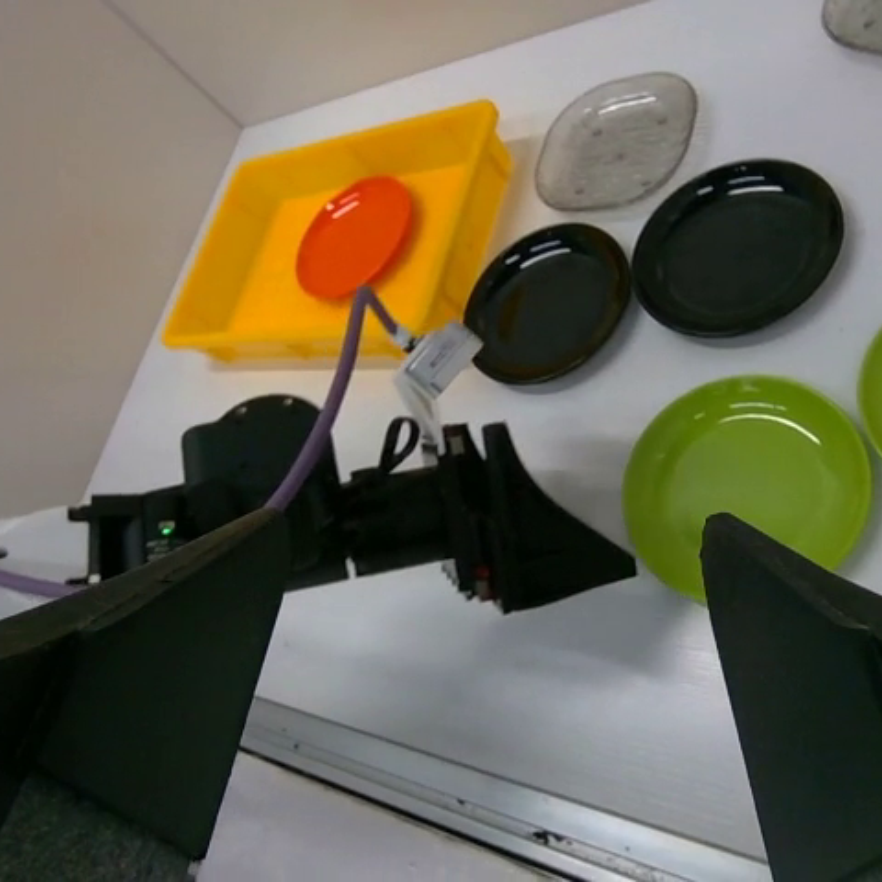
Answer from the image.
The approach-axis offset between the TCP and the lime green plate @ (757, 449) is 0.210 m.
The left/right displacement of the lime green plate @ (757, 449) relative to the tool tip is 0.157 m to the right.
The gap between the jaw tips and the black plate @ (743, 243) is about 0.443 m.
